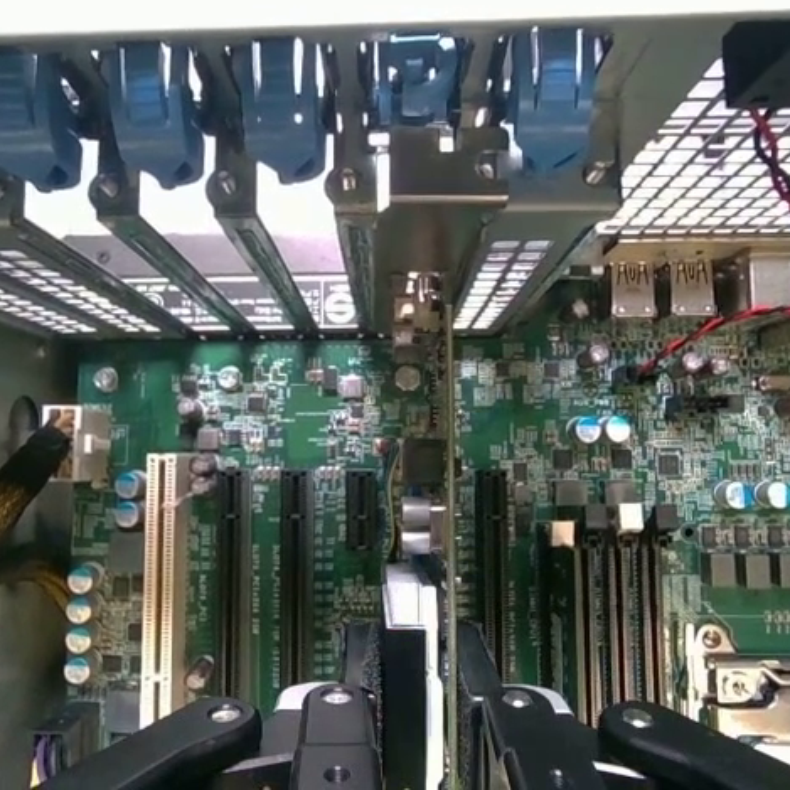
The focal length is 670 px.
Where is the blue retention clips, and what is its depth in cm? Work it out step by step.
Pixel: (160, 108)
Opposite edges: (111, 122), (191, 108)
Span in pixels = sqrt((191 - 111)**2 + (122 - 108)**2) = 81 px
Real span ~ 1.2 cm
Distance = focal length * real span / span in pixels = 670 * 1.2 / 81 = 9.9 cm
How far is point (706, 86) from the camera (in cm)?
10.9
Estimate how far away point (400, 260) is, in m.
0.14
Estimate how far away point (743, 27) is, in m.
0.09
